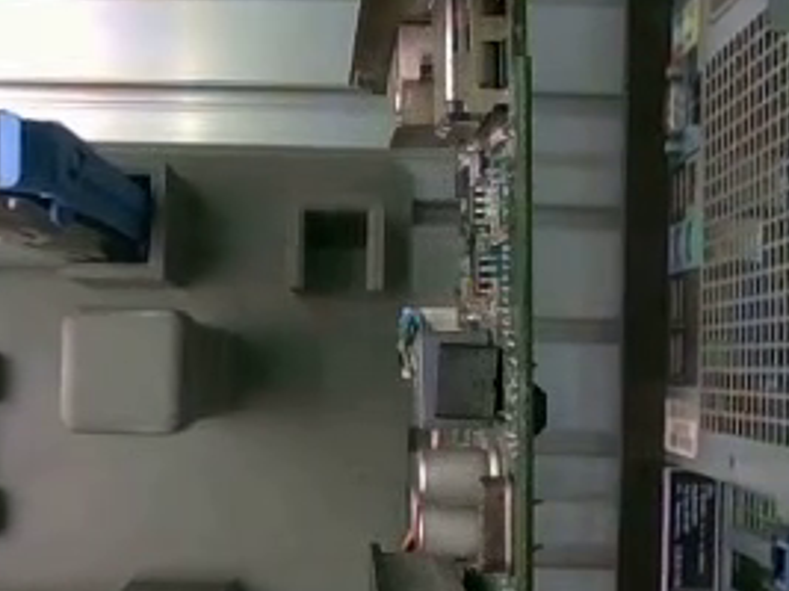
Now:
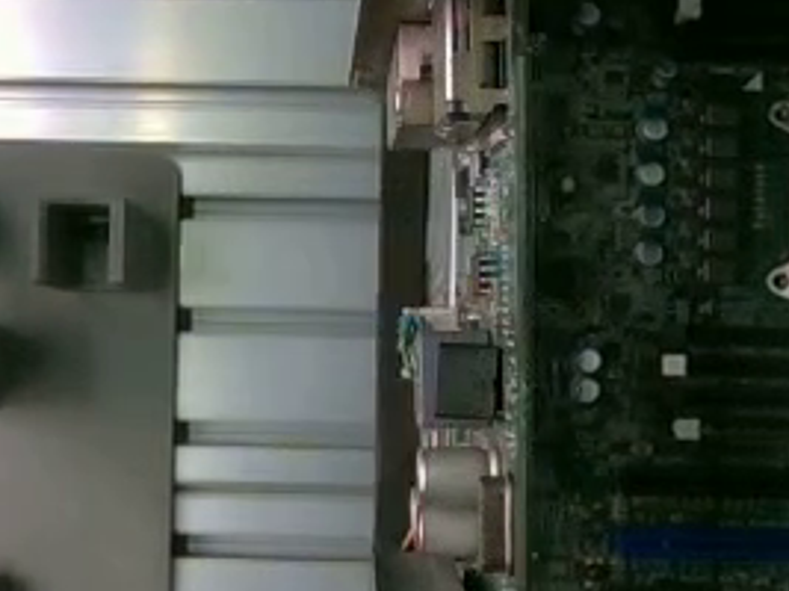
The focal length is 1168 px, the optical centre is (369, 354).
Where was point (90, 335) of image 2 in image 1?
[320, 342]
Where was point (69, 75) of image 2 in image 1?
[298, 80]
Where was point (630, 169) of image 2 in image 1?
out of view
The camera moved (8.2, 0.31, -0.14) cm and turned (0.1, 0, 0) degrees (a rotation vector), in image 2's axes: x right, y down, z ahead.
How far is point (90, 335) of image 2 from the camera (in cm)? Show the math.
Match in image 1: (320, 342)
Lens distortion: small
Without the rotation = (320, 342) rotated by (-0.1, 0, 0) degrees = (320, 344)
Parallax in x = 320 - 90 = 230 px
Pixels from centre = 320 - 369 = -49 px
Depth = (focal length · move right - pixels from centre · move ahead) / parallax = (1168 · 8.2 - (-49) · (-0.14)) / 230 = (9577.6 - 6.86) / 230 = 9570.74 / 230 = 41.6 cm
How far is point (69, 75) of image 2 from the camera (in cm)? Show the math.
Match in image 1: (298, 80)
Lens distortion: small
Without the rotation = (298, 80) rotated by (-0.1, 0, 0) degrees = (298, 82)
Parallax in x = 298 - 69 = 229 px
Pixels from centre = 298 - 369 = -71 px
Depth = (focal length · move right - pixels from centre · move ahead) / parallax = (1168 · 8.2 - (-71) · (-0.14)) / 229 = (9577.6 - 9.94) / 229 = 9567.66 / 229 = 41.8 cm
